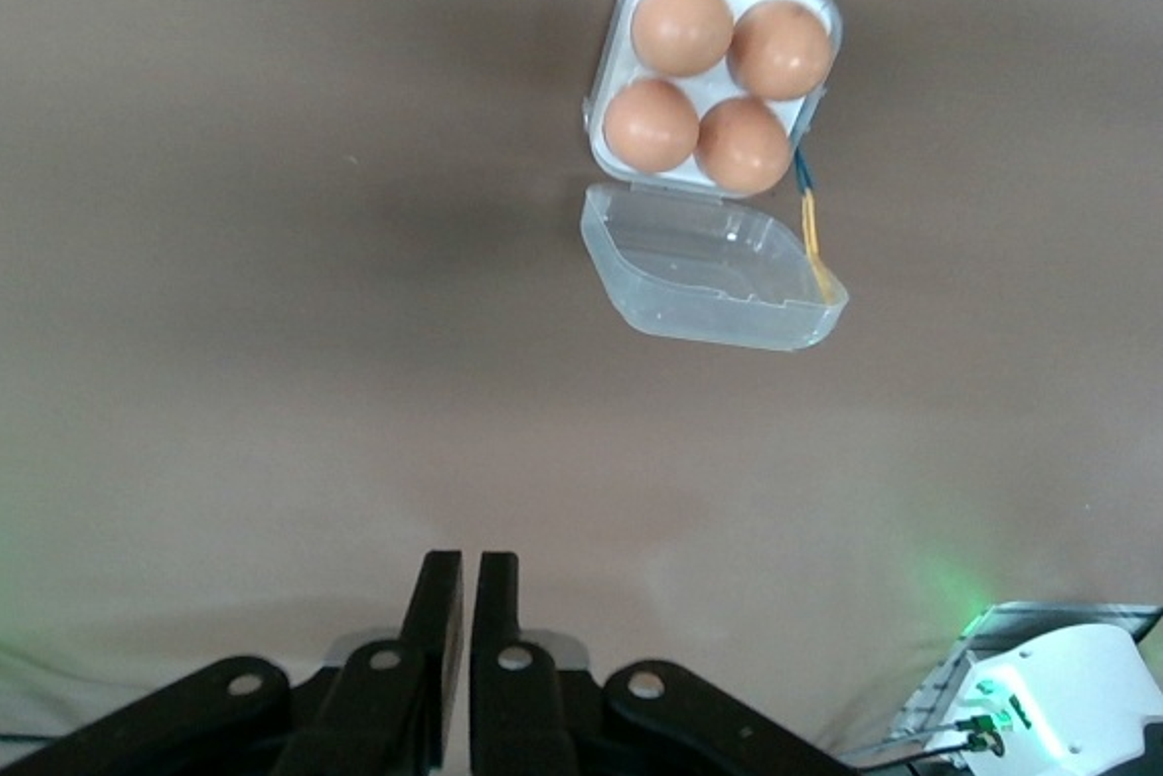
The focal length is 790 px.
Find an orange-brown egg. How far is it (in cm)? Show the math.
Location: (651, 120)
Endpoints: (618, 94), (683, 158)
Size in the image = √((683 - 618)² + (158 - 94)²) = 91 px
True size ≈ 4.1 cm
Distance from the camera = focal length × true size / size in the image = 790 × 4.1 / 91 = 35.6 cm
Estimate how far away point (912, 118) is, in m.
0.424
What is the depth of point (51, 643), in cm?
57.6
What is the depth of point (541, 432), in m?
0.518
